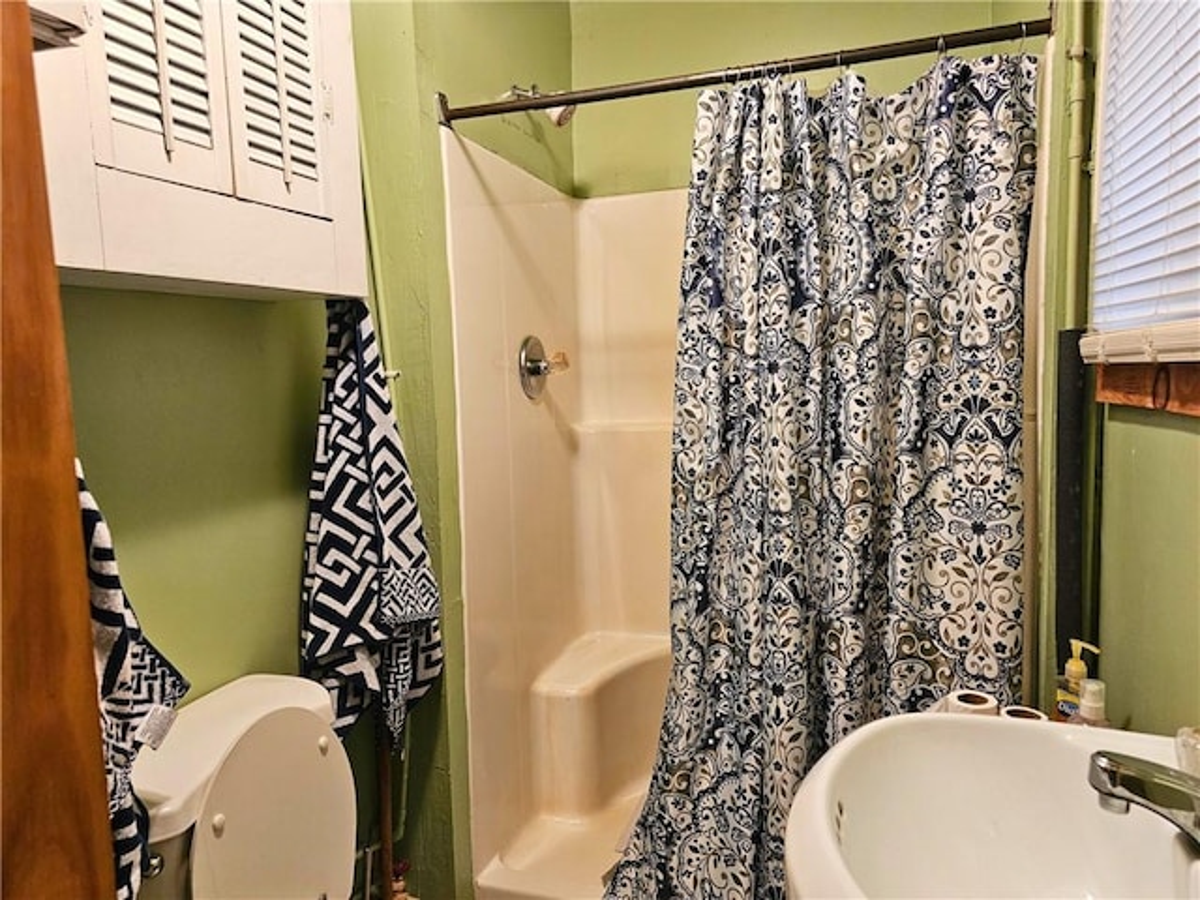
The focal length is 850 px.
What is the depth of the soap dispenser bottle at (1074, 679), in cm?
129.8
